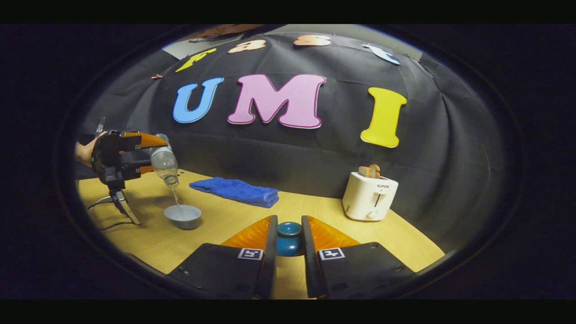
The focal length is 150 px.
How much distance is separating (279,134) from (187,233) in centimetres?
48.8

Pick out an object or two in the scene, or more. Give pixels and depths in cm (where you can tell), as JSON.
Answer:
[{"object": "cup", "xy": [182, 216], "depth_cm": 24.2}, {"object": "teacup lid", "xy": [288, 238]}]

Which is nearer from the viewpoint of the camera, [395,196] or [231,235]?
[231,235]

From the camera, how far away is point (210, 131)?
0.60 m

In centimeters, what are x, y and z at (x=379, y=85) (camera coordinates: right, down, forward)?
(40.4, -40.7, 45.1)

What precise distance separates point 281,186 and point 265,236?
1.714 feet

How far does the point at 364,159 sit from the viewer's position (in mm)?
514

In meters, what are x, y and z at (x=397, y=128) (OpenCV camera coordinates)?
(0.453, -0.177, 0.456)

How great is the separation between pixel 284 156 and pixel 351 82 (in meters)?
0.48

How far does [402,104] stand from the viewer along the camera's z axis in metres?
0.43

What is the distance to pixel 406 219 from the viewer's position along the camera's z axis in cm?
48.6

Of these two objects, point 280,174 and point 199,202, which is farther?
point 280,174

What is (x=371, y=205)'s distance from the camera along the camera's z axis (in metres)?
0.33

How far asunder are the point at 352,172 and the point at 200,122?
0.76 metres

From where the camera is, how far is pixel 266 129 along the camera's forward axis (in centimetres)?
56.0

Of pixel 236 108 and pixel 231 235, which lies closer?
pixel 231 235

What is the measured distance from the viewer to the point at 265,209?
1.411 feet

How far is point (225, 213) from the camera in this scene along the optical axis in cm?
35.5
